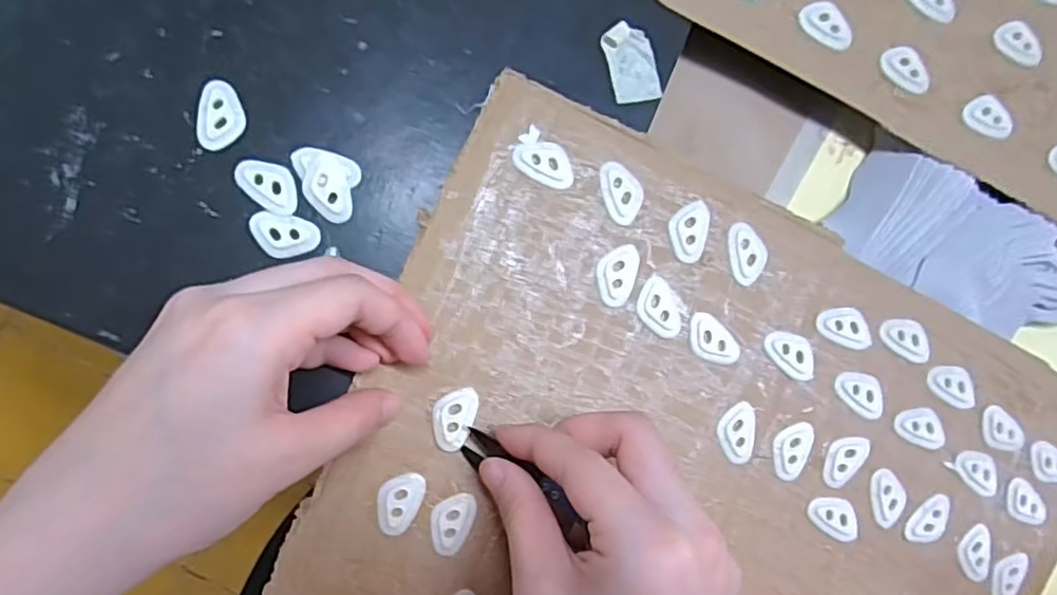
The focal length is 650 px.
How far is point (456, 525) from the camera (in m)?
0.262
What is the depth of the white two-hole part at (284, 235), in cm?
25.5
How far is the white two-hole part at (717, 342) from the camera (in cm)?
27.5
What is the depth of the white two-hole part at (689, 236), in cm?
27.3
